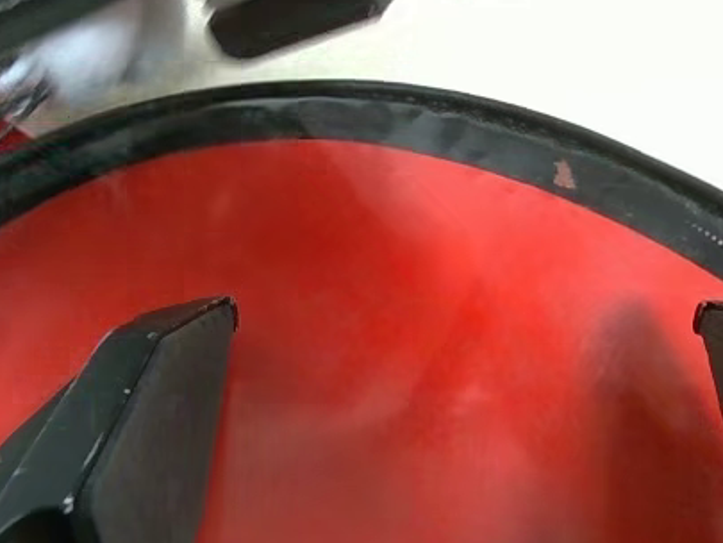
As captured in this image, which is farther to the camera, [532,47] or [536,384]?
[532,47]

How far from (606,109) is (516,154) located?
0.043 metres

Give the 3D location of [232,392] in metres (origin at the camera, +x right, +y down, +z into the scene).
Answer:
(-0.019, 0.018, 0.109)

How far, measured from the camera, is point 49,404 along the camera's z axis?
73mm

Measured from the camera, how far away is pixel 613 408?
102 mm

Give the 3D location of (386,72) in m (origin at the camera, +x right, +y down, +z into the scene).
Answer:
(0.006, -0.049, 0.172)

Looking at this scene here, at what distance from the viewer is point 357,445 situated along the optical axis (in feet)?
0.337

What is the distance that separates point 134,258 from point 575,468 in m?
0.083

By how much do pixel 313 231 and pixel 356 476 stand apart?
46 mm

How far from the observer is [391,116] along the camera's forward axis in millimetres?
141

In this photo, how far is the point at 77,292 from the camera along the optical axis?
0.410 ft

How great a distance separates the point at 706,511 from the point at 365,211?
0.240 ft

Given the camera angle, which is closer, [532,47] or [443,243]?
[443,243]

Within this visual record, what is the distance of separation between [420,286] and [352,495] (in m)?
0.036

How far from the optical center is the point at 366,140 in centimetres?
13.8

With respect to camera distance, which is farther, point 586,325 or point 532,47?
point 532,47

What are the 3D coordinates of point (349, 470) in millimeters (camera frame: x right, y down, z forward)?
(-2, 29, 101)

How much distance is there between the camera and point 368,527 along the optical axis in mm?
97

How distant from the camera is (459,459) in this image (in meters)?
0.101

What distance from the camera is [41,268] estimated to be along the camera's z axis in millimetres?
128

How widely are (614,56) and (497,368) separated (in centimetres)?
10.4
